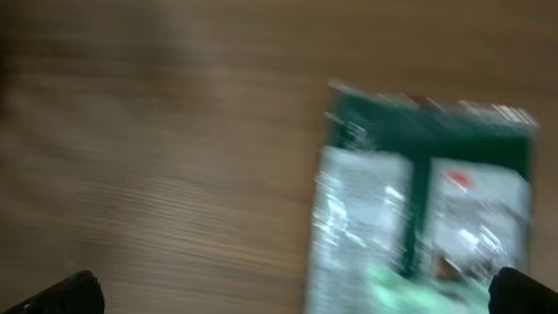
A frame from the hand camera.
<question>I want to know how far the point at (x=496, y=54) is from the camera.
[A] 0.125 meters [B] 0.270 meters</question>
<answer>[B] 0.270 meters</answer>
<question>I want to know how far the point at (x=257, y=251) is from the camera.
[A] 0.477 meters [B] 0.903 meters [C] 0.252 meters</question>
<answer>[C] 0.252 meters</answer>
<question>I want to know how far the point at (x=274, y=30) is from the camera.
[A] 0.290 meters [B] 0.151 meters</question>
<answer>[A] 0.290 meters</answer>
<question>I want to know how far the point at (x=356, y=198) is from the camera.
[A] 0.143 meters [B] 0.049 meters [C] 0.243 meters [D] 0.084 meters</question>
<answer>[C] 0.243 meters</answer>
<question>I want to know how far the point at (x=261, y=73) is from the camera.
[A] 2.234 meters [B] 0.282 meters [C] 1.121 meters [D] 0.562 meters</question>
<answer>[B] 0.282 meters</answer>
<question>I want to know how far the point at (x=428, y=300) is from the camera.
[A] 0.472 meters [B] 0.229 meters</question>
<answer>[B] 0.229 meters</answer>
